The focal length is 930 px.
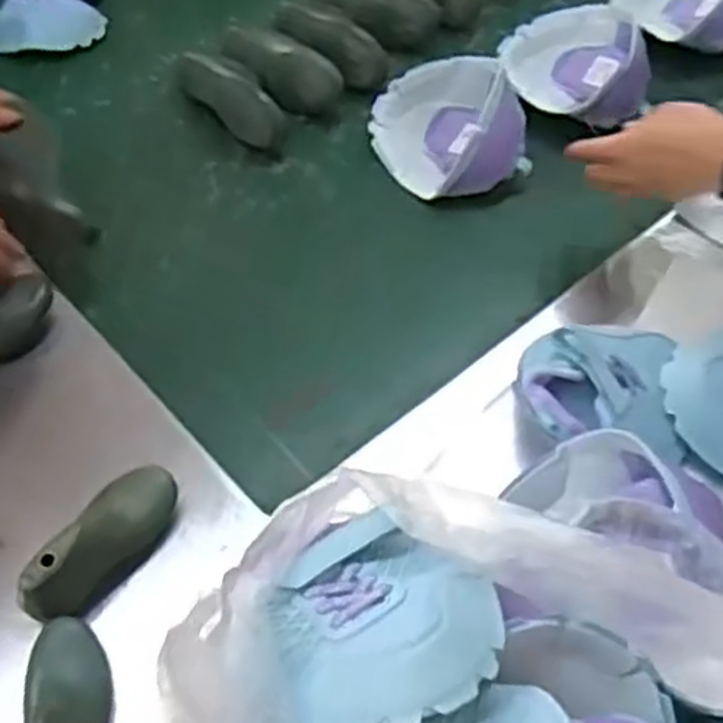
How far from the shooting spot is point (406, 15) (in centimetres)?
105.1

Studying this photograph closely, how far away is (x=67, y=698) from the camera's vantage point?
579 mm

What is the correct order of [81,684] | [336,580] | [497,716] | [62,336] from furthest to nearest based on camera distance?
[62,336] > [81,684] > [336,580] > [497,716]

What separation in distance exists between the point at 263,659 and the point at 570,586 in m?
0.17

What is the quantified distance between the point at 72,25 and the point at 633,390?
744mm

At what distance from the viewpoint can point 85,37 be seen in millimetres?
1055

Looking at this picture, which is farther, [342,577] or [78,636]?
[78,636]

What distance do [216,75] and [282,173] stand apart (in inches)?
5.41

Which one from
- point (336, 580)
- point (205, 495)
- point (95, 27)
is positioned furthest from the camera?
point (95, 27)

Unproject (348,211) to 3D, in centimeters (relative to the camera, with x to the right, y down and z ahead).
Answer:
(-1.4, -15.2, 94.7)

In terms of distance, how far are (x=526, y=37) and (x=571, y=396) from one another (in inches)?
19.95

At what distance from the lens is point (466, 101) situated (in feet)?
3.10

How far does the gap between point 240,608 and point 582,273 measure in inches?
21.06

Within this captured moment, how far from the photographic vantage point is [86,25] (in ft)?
3.48

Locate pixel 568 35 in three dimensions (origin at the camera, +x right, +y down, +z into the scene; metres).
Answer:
(0.224, -0.353, 1.038)

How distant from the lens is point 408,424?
29.82 inches

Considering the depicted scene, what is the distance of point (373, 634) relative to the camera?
45.8cm

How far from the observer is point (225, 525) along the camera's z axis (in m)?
0.70

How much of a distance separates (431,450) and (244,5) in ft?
2.14

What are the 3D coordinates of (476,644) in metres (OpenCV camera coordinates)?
(0.055, 0.135, 0.439)

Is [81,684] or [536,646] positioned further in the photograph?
[81,684]

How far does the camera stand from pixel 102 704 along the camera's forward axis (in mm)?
610

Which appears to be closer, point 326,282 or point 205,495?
point 205,495
